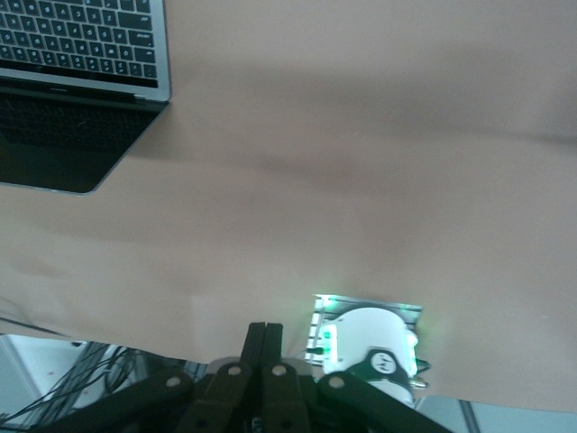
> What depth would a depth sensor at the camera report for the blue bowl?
No blue bowl in this image.
> From the spot at 492,101, how far is the laptop at 82,54?
About 0.522 meters.
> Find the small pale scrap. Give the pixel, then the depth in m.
Small pale scrap not found.
